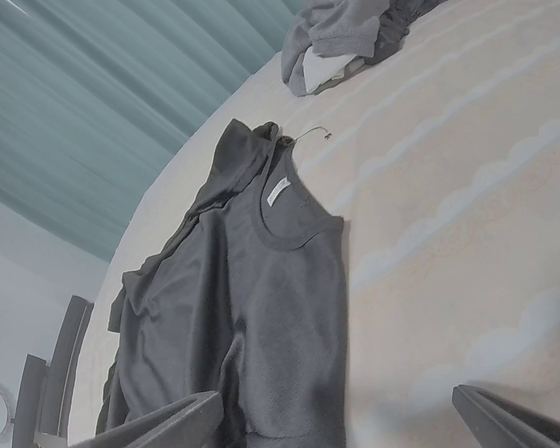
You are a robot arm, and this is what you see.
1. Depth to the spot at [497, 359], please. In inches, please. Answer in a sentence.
Measured from the camera, the spot at [497, 359] is 2.6in away.
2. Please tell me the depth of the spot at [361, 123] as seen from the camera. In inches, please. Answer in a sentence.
The spot at [361, 123] appears at a camera distance of 9.3in.
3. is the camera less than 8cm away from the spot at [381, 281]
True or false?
False.
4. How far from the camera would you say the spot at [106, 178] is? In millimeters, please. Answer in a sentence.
The z-distance from the camera to the spot at [106, 178] is 1831mm.
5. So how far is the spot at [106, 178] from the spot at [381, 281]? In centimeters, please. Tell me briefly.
Straight-line distance, the spot at [106, 178] to the spot at [381, 281]: 224.4cm.
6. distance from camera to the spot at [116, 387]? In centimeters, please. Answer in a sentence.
The spot at [116, 387] lies at roughly 33.3cm from the camera.
